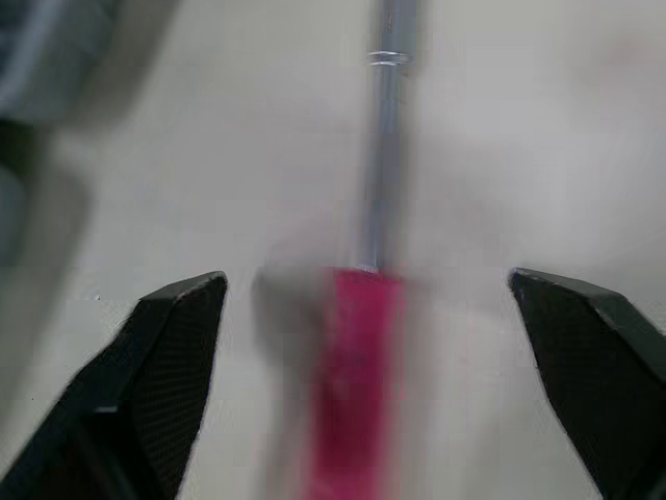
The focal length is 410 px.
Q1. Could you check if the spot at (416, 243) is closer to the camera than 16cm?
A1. yes

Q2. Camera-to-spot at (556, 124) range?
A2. Close to 9.9cm.

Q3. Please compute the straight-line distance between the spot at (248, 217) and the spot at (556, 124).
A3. approx 8.1cm

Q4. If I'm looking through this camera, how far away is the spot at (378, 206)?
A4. Around 10.3cm.

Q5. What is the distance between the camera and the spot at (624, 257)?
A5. I'd say 9.4cm.

